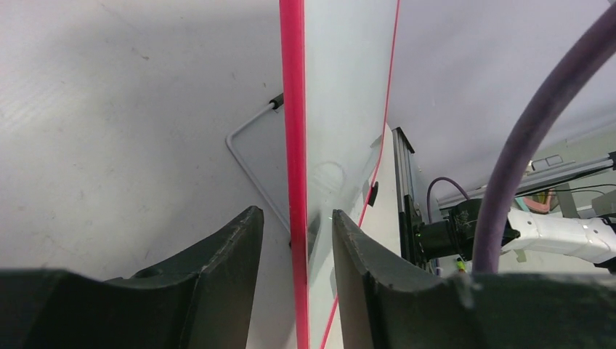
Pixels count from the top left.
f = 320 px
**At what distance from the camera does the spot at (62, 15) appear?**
0.17m or so.

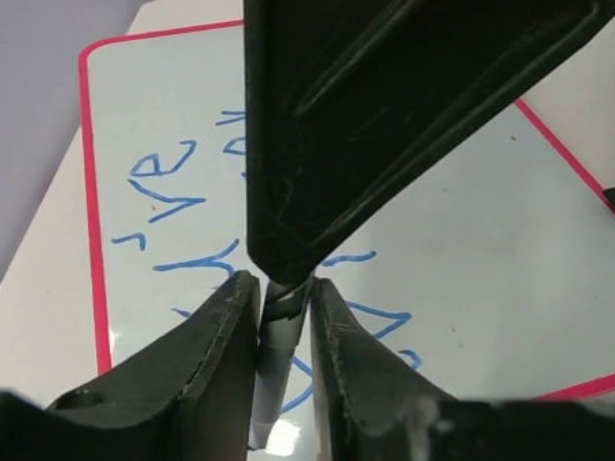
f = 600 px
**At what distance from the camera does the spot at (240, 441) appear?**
0.11m or so.

